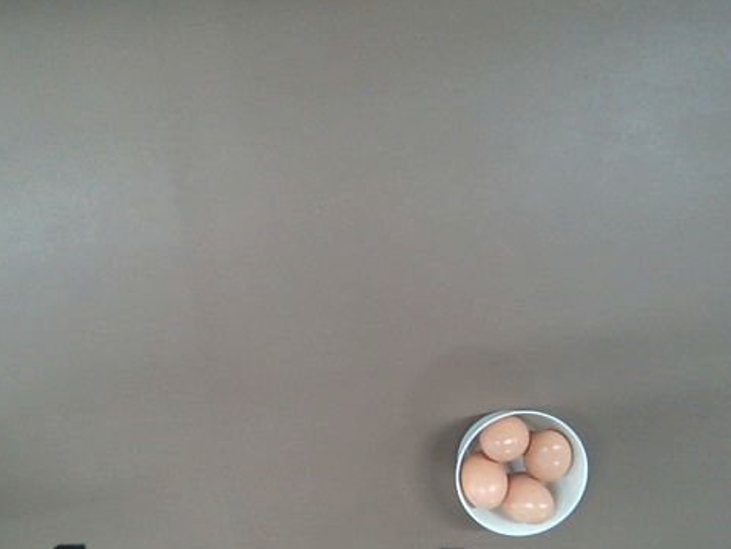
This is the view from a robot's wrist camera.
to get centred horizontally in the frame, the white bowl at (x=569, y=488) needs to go left.
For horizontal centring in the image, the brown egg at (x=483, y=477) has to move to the left.
